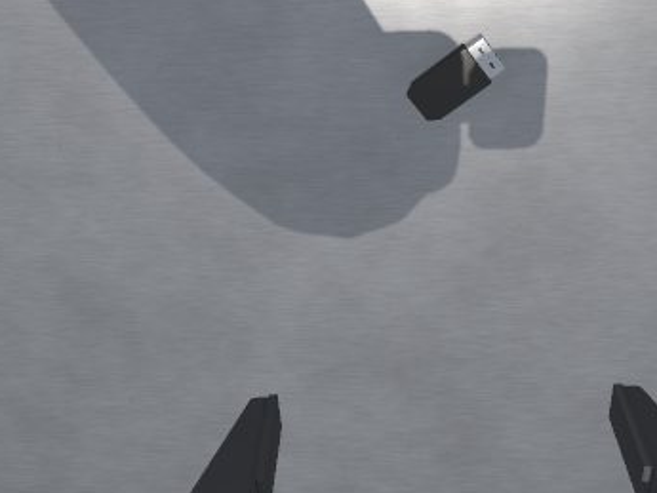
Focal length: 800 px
Say the depth of the plug near x=454, y=78.

Approximately 41.0 cm

What's the camera depth reading for the point at x=86, y=459?

Approximately 59.6 cm

Quick sanity check: the point at x=19, y=23 more than 20 cm out from the camera? (Y/N)

Y

I want to know how far the point at x=29, y=332 is from the camera.

Approximately 53.4 cm

Looking at this photo, what's the depth of the point at x=21, y=465?

Approximately 60.4 cm

